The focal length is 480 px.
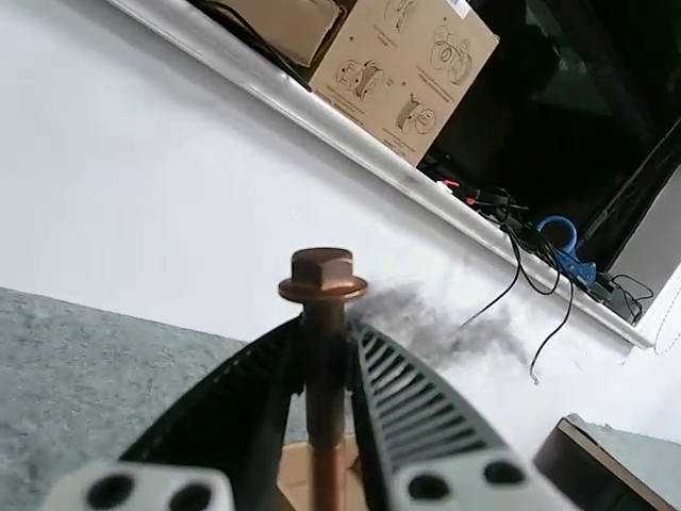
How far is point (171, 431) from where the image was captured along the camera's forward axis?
3.47 inches

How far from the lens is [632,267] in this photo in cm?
102.2

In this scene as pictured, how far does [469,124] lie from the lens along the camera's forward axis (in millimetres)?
871

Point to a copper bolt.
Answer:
[321,352]

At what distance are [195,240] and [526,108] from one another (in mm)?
722

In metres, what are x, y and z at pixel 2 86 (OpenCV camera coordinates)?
(-0.228, -0.115, 0.323)

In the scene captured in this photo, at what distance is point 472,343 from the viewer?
76.4 cm

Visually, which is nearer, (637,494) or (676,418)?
(637,494)

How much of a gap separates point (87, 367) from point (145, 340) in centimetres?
7.8

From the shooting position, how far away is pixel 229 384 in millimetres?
102

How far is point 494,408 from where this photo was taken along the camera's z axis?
896mm

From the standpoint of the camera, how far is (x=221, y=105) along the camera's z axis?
405 millimetres

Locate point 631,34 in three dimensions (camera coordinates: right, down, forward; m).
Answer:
(0.603, -0.460, 0.988)

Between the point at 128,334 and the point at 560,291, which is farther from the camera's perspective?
the point at 560,291

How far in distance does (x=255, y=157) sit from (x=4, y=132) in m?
0.190

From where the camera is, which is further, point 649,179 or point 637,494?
point 649,179

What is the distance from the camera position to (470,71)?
1.626 feet

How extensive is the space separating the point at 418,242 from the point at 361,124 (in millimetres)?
199
